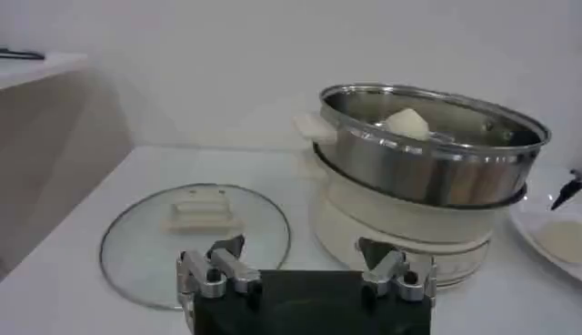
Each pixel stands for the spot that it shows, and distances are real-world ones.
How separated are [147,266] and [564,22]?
93.4 cm

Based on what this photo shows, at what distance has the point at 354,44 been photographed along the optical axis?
65.8cm

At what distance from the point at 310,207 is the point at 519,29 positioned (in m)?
0.600

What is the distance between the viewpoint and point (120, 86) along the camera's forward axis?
27.45 inches

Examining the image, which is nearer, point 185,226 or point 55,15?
point 185,226

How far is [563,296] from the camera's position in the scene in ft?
1.376

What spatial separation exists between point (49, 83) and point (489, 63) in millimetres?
1017

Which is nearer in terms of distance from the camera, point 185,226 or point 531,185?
point 185,226

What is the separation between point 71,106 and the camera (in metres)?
0.718

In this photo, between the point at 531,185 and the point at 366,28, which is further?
the point at 531,185

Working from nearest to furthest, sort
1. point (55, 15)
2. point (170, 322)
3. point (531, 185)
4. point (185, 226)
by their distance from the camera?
point (170, 322) < point (185, 226) < point (55, 15) < point (531, 185)

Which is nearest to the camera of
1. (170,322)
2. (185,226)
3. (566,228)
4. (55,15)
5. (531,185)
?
(170,322)

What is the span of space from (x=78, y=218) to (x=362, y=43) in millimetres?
646

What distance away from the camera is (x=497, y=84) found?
0.708 meters

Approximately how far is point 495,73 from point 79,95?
38.58 inches

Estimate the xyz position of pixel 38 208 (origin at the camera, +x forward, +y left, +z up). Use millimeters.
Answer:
(857, 721, -118)

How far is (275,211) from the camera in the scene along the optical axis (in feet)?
1.806

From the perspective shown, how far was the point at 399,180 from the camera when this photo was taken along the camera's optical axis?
0.327 meters

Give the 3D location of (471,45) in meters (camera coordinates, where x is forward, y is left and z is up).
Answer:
(0.664, -0.407, 0.274)

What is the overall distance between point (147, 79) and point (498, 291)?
77.6 cm

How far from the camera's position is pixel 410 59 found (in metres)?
0.677

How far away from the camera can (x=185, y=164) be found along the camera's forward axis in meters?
0.689

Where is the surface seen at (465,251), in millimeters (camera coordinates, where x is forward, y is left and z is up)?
(377, -223, -106)
